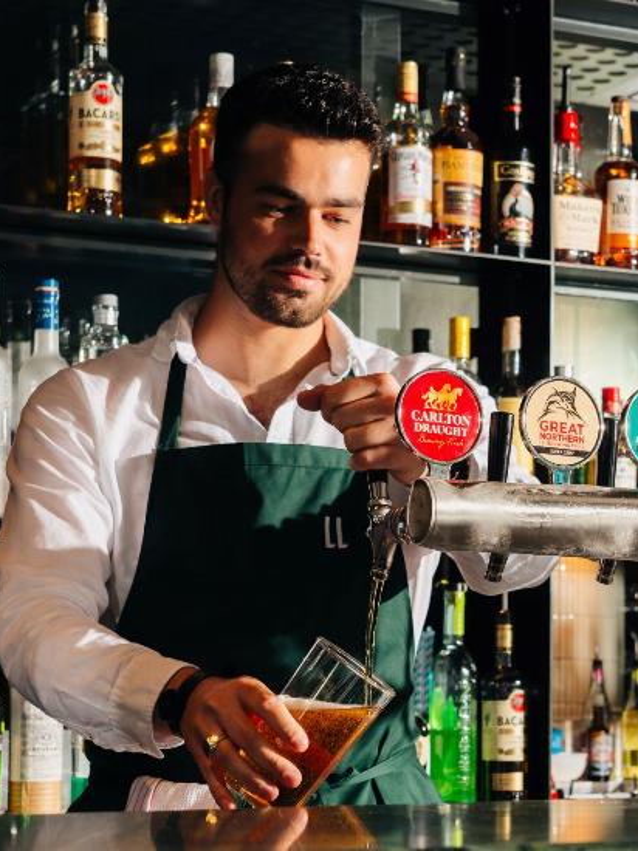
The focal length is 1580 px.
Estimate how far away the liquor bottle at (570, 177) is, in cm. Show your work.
Endpoints: (568, 67), (566, 262)
Physical size ≈ 33.6 cm
Size in pixels = √((568 − 566)² + (262 − 67)²) = 195 px
Distance from the camera = focal length × physical size / size in pixels = 1580 × 33.6 / 195 = 272.2 cm
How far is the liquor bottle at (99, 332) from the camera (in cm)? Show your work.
Endpoints: (102, 293), (102, 356)
Physical size ≈ 10.2 cm
Size in pixels = 356 − 293 = 63 px
Distance from the camera = focal length × physical size / size in pixels = 1580 × 10.2 / 63 = 255.8 cm
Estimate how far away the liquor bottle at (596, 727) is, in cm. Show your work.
Endpoints: (601, 659), (594, 781)
Physical size ≈ 25.4 cm
Size in pixels = √((601 − 594)² + (781 − 659)²) = 122 px
Distance from the camera = focal length × physical size / size in pixels = 1580 × 25.4 / 122 = 329.0 cm
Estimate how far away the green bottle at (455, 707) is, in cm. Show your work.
Endpoints: (452, 584), (452, 804)
Physical size ≈ 36.5 cm
Size in pixels = 804 − 584 = 220 px
Distance from the camera = focal length × physical size / size in pixels = 1580 × 36.5 / 220 = 262.1 cm
